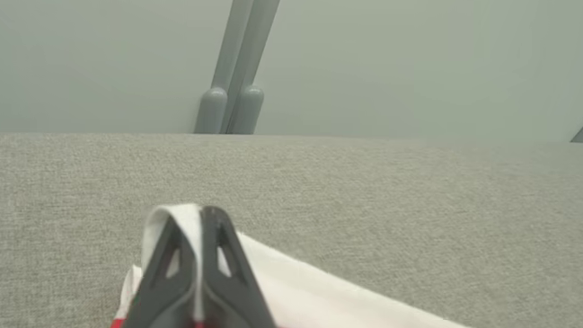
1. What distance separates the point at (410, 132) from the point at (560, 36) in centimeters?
The Euclidean distance from the point at (410, 132) to the point at (560, 36) measures 30.6 cm.
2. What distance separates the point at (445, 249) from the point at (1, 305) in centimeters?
The Euclidean distance from the point at (445, 249) to the point at (1, 305) measures 21.5 cm.
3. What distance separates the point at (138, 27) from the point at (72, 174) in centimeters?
The Euclidean distance from the point at (138, 27) to the point at (72, 174) measures 35.2 cm.
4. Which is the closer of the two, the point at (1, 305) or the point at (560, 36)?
Of the point at (1, 305) and the point at (560, 36), the one in front from the camera's view is the point at (1, 305).
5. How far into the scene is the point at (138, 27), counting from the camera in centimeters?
The picture puts the point at (138, 27) at a depth of 50.3 cm.
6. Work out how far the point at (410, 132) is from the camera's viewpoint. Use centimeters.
From the viewpoint of this photo, the point at (410, 132) is 88.9 cm away.
